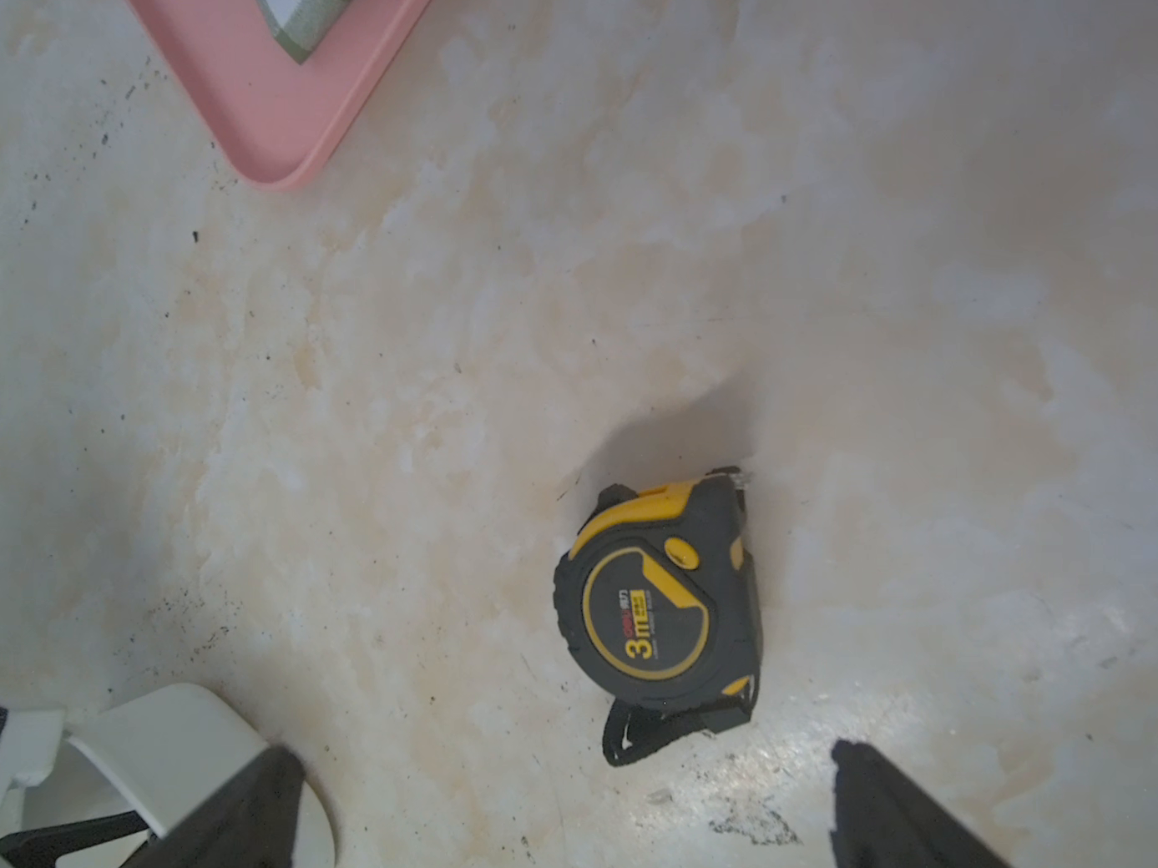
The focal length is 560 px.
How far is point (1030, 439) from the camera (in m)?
0.151
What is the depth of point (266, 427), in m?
0.269
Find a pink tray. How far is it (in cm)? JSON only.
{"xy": [278, 110], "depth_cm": 23.4}
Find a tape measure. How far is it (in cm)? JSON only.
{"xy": [657, 604], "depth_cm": 16.5}
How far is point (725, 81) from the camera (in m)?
0.168
